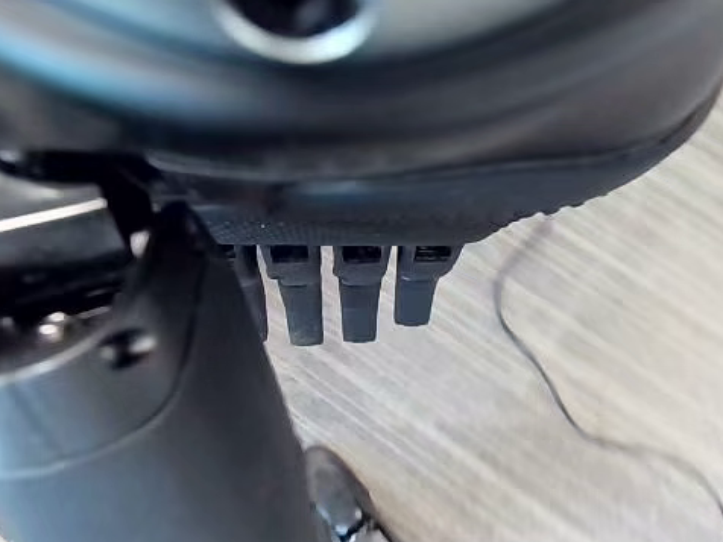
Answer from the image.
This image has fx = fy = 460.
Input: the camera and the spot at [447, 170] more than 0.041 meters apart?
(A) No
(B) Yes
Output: B
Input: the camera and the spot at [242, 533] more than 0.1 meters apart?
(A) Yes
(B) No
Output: B
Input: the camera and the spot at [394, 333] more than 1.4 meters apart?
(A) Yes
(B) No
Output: B
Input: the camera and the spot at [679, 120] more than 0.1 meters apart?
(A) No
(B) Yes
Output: A
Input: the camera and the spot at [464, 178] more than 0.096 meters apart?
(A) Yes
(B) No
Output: B
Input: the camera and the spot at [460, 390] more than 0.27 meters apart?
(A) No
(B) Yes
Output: B
